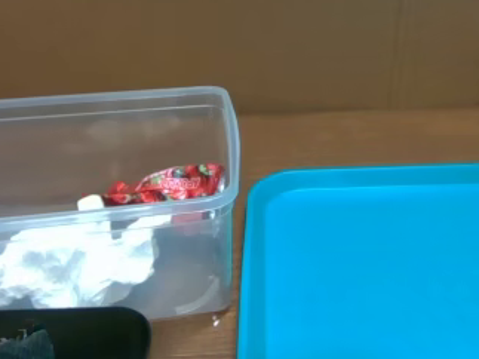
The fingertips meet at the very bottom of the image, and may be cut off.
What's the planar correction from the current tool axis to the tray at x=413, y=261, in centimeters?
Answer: 9.8 cm to the right and 14.6 cm down
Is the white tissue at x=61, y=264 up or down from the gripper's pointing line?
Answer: Down
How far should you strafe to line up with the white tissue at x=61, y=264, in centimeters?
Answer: 12.9 cm to the left
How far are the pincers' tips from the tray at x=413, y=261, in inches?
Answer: About 11.4 in
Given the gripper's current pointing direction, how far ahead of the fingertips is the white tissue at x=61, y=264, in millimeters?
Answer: About 157 mm
